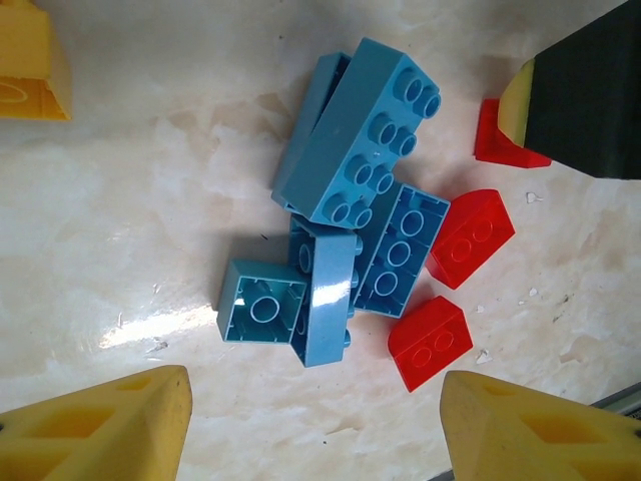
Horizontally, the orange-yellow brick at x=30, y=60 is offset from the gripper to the left.
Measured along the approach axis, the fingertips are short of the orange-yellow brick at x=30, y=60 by 4.7 centimetres.
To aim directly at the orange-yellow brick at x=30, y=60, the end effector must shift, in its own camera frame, up.
